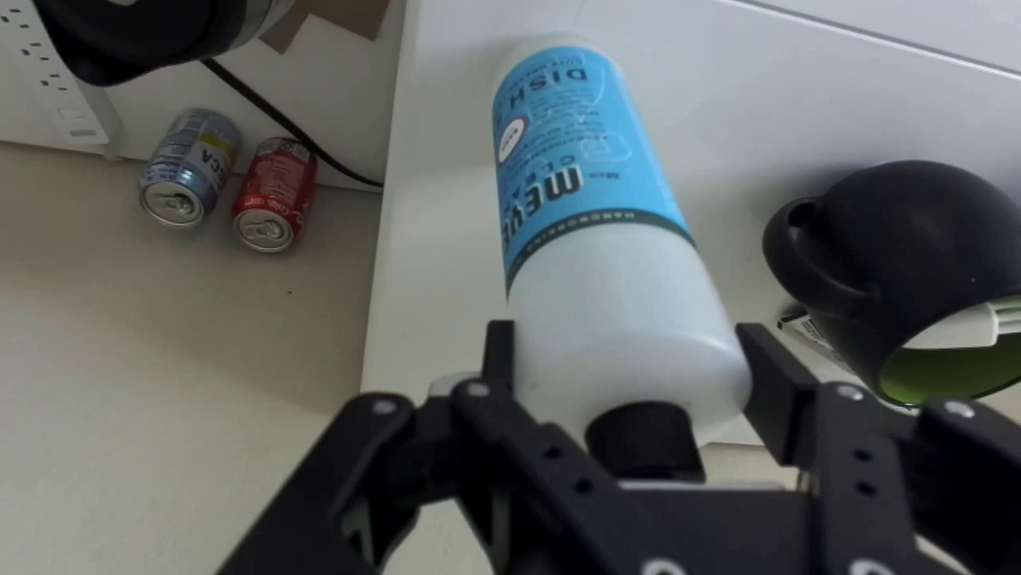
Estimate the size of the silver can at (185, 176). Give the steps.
Actual size ≈ 12.4 cm
Opposite edges: (161, 222), (219, 114)
Size in the image = √((219 - 161)² + (222 - 114)²) = 123 px
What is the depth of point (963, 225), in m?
0.268
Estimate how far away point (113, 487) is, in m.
0.402
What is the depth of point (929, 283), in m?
0.257
